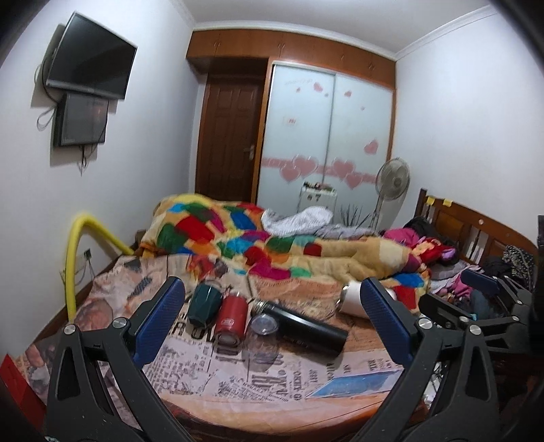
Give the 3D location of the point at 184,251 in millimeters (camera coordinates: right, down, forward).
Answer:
(-340, 122, 751)

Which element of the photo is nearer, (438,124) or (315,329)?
(315,329)

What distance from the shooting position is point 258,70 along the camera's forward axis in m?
2.188

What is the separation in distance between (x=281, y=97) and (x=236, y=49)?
2.684 feet

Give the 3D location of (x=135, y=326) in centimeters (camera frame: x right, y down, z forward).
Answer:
(-5.7, 4.4, 6.4)

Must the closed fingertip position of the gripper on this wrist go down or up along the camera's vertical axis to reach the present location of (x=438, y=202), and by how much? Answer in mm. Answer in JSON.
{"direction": "up", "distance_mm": 170}

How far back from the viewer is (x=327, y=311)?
0.484 meters

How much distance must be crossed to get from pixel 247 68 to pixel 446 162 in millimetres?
2461

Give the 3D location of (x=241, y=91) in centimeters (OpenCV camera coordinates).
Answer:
(-42.4, -176.2, 249.1)

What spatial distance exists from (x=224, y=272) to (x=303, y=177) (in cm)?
180.1

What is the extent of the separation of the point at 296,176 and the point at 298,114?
696 mm

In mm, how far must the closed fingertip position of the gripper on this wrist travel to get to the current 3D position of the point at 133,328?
89

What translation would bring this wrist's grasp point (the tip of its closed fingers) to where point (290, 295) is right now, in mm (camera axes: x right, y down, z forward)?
(60, 212, 517)

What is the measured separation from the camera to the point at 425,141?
1472mm

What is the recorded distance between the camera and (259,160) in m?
2.190

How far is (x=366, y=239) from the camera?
916 mm

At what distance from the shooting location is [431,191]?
1415 mm

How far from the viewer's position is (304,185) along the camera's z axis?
82.39 inches

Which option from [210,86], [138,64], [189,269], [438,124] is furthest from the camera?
[210,86]

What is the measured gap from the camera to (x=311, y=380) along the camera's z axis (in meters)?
0.297

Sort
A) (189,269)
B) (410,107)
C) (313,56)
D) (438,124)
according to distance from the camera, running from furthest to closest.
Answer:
(313,56), (410,107), (438,124), (189,269)

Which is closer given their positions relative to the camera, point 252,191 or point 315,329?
point 315,329

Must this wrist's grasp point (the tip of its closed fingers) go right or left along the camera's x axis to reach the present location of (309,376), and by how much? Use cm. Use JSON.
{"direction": "right", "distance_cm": 7.0}

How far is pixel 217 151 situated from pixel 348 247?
2.427 m

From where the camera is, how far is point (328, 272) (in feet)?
2.644

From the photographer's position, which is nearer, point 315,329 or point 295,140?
point 315,329

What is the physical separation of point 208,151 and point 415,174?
2602 millimetres
